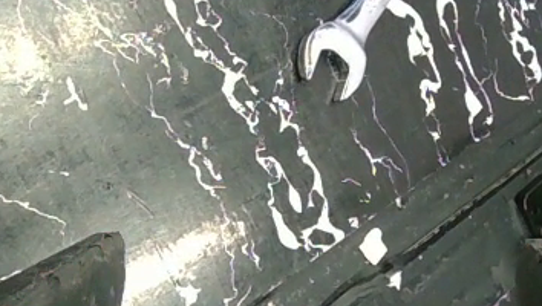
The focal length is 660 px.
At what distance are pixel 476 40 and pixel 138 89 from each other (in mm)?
255

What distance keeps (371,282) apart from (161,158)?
0.493 feet

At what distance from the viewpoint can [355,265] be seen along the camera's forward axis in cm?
38.8

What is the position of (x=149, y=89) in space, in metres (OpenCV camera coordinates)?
(-0.058, -0.031, 0.330)

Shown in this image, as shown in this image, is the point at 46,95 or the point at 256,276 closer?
the point at 46,95

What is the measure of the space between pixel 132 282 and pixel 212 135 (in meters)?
0.083

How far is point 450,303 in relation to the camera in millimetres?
421

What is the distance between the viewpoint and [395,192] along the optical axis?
40.6 centimetres

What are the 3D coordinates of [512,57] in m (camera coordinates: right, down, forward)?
(0.180, -0.071, 0.482)

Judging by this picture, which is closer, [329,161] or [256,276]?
[256,276]

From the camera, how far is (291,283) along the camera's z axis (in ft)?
1.187

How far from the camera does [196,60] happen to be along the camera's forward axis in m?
0.345

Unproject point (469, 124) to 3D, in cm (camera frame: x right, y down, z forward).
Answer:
(13.8, -1.9, 44.9)

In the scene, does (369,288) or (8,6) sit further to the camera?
(369,288)

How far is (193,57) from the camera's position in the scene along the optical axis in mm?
344

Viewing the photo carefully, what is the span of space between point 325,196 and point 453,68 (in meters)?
0.143

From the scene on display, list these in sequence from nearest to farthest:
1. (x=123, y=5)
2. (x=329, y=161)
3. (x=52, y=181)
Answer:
(x=52, y=181) → (x=123, y=5) → (x=329, y=161)

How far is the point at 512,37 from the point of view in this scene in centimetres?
48.4

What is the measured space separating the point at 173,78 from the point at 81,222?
0.276ft

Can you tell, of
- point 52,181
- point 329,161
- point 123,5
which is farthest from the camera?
point 329,161

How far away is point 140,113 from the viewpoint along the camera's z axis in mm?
326

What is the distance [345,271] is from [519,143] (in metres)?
0.186

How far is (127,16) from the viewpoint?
329 millimetres
